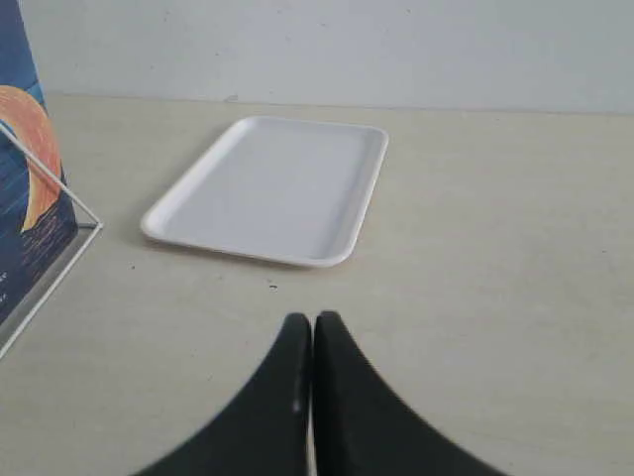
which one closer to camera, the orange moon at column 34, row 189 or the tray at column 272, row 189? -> The orange moon
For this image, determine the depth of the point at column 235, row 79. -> 0.676 metres
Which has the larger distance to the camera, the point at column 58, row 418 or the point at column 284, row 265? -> The point at column 284, row 265
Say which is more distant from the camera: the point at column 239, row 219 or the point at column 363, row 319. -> The point at column 239, row 219
